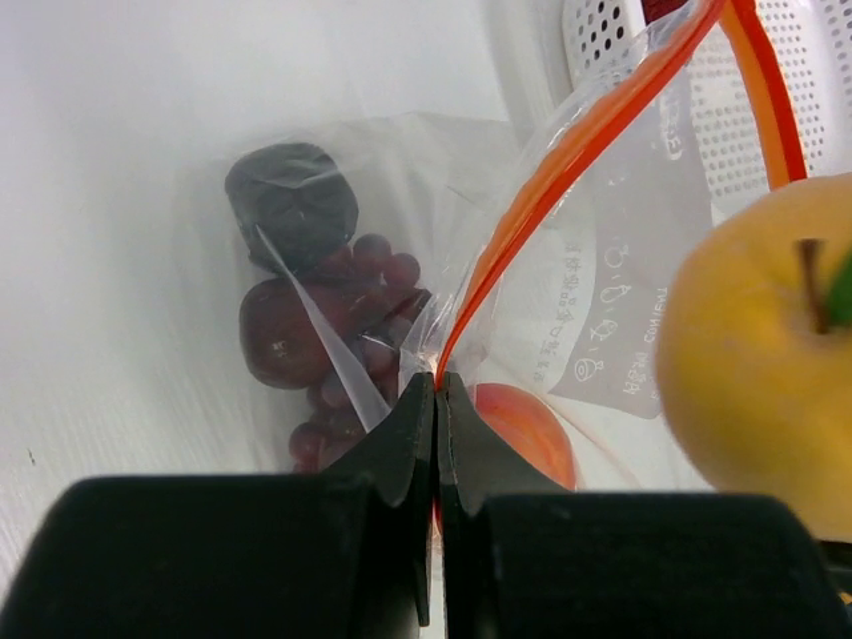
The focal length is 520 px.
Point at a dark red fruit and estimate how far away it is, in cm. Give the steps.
Location: (401, 272)
Opposite edges: (384, 270), (420, 270)
Span in the image = 420 - 384 = 36 px
Real span ≈ 2.2 cm
Distance = focal length · real span / span in the image = 520 · 2.2 / 36 = 31.8 cm
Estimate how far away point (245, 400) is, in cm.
27.0
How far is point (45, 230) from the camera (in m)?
0.24
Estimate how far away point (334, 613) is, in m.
0.03
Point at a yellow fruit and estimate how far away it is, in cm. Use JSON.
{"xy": [755, 386], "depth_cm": 9.2}
